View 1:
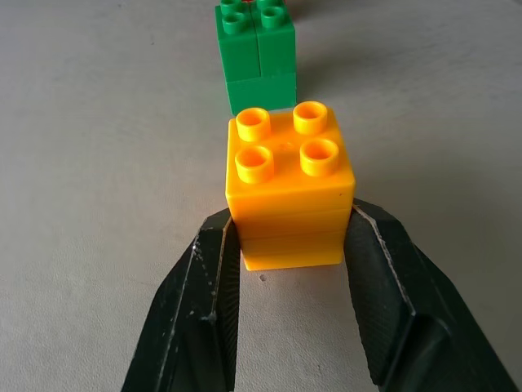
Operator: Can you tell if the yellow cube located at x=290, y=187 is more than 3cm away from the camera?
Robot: yep
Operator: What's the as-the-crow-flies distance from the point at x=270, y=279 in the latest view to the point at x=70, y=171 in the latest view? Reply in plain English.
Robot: approx 10.5cm
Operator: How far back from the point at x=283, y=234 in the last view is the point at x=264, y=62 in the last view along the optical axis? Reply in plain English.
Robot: About 4.2cm.
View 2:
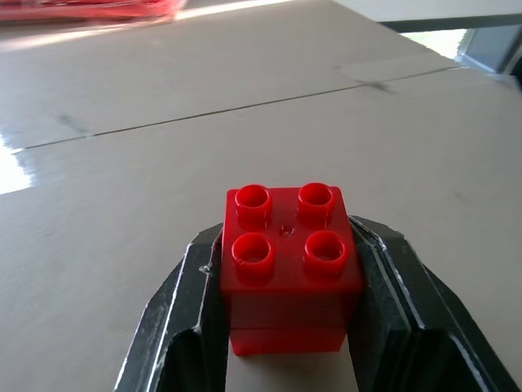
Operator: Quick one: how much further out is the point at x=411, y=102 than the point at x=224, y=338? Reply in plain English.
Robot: by 12.2cm
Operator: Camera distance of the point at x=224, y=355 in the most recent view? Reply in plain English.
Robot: Looks like 7.1cm.
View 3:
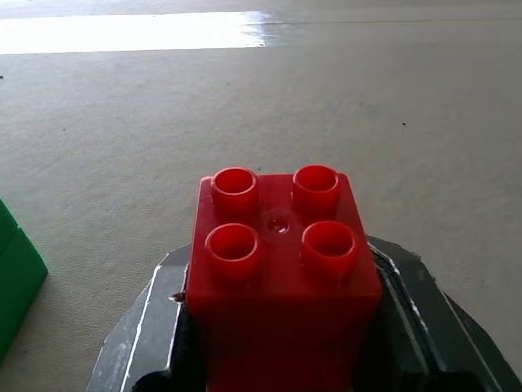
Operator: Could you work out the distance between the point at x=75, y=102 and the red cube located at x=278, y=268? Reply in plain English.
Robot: Estimated: 14.5cm.
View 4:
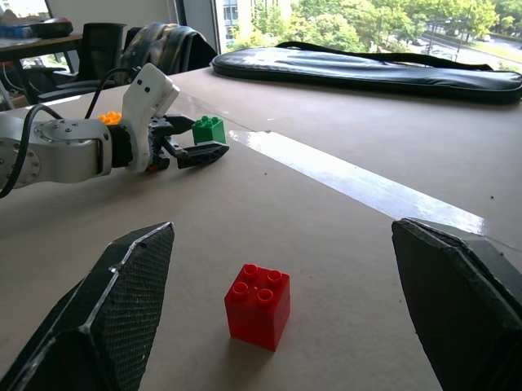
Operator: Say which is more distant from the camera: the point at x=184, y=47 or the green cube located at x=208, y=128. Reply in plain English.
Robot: It's the point at x=184, y=47.
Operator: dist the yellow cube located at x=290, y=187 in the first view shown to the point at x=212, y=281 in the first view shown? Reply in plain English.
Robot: roughly 3.1cm
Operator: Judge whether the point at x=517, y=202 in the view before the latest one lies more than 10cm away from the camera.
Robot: yep
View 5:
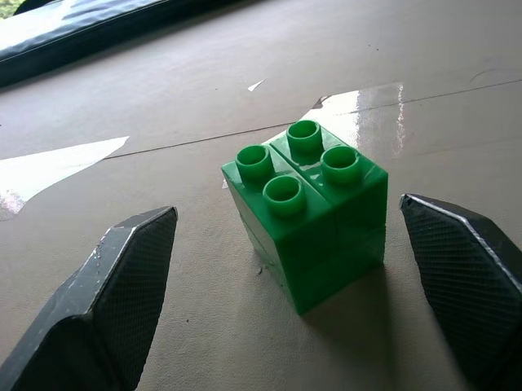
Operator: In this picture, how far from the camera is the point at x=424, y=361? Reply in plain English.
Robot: It's 8.2cm away.
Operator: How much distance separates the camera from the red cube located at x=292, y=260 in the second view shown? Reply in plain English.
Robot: Its depth is about 7.1cm.
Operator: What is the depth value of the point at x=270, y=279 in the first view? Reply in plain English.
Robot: Maybe 10.0cm.
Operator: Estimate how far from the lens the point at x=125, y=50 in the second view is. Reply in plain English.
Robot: Somewhere near 25.4cm.
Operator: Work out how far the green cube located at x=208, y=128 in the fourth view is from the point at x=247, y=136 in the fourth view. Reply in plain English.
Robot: Straight line: 7.3cm.
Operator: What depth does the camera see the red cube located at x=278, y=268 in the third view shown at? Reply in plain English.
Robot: Estimated at 6.6cm.
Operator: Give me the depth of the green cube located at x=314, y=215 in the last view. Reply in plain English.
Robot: The camera is 7.6cm from the green cube located at x=314, y=215 in the last view.
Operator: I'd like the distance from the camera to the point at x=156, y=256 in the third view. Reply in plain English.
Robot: Its depth is about 10.8cm.
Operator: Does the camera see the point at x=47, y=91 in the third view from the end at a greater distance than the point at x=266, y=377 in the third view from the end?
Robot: yep
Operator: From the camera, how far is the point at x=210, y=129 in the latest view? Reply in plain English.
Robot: Estimated at 18.8cm.
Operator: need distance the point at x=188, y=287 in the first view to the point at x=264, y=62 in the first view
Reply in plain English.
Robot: Best guess: 10.6cm.
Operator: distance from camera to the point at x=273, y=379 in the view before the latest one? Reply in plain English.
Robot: 18.1cm from the camera.
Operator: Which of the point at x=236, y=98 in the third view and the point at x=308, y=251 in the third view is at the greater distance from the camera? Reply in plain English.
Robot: The point at x=236, y=98 in the third view is farther.
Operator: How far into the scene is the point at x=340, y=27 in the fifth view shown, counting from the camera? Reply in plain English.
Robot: Close to 24.9cm.
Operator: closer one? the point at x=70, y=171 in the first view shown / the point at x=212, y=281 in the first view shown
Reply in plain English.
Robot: Should be the point at x=212, y=281 in the first view shown.
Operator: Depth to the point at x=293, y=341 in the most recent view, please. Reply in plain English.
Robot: Maybe 9.3cm.
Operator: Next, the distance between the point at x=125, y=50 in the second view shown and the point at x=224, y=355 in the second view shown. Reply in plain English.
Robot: My estimate is 25.7cm.
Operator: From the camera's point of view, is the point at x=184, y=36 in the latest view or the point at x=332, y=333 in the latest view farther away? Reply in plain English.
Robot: I think the point at x=184, y=36 in the latest view.
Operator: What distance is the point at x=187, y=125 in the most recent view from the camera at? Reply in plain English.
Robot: Depth: 19.6cm.
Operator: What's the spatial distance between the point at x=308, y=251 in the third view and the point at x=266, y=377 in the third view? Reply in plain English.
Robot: That's roughly 3.1cm.
